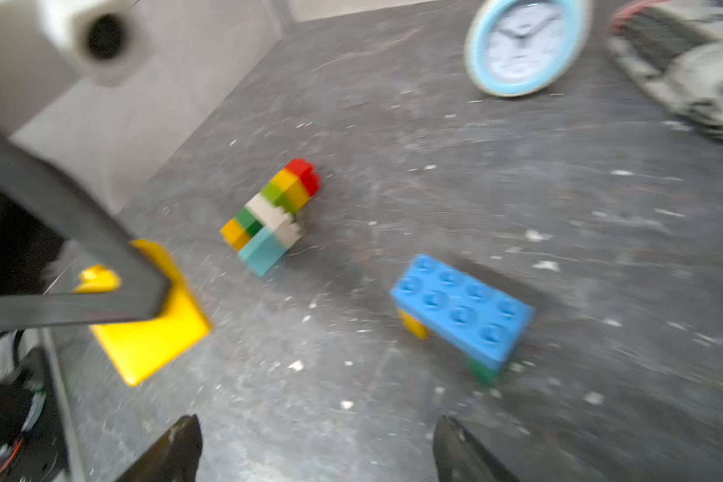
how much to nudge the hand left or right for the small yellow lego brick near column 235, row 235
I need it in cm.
Should be 9.1 centimeters to the left.
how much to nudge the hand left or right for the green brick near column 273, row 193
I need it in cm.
Should be 5.3 centimeters to the left.
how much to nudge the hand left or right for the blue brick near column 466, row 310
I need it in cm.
Should be 7.5 centimeters to the right.
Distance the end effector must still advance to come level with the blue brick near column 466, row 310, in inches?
2.6 inches along the approach axis.
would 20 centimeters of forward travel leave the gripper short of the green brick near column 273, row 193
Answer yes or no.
Yes
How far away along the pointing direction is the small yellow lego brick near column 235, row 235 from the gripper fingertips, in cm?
Around 22.3 centimeters forward.
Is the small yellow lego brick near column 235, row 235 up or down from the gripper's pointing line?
It's down in the gripper's frame.
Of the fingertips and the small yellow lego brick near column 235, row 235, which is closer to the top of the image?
The small yellow lego brick near column 235, row 235 is closer to the top edge than the fingertips.
